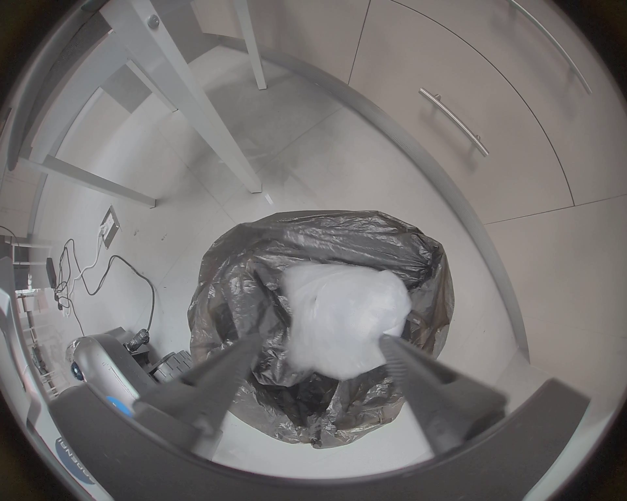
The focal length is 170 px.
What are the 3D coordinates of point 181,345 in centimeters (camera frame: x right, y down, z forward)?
(-36.8, 26.1, 35.3)

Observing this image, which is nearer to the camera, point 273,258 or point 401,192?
point 273,258

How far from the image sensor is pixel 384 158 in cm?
40.7

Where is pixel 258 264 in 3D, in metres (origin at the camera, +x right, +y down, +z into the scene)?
(-0.042, 0.010, 0.123)

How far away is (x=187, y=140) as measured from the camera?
379 millimetres

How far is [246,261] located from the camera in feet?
0.408

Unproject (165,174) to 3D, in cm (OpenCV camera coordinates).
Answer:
(-43.9, -22.3, 37.1)

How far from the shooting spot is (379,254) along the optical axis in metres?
0.115

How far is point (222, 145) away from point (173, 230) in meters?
0.314

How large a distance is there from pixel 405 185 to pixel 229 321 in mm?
484

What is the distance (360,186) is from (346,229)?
12.78 inches

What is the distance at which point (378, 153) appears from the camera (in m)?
0.407

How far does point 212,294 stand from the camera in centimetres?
12.3

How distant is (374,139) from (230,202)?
1.387 ft

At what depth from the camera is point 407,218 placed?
401 millimetres

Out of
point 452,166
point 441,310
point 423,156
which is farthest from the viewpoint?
point 423,156

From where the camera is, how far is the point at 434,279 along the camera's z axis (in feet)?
0.339

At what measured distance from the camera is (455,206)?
0.392m

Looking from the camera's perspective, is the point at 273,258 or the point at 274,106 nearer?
the point at 273,258

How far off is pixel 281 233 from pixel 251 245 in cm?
2.5

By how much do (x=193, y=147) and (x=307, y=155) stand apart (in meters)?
0.340

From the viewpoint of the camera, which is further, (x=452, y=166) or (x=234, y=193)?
(x=234, y=193)

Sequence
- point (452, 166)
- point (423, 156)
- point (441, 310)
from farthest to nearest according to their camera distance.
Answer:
point (423, 156), point (452, 166), point (441, 310)
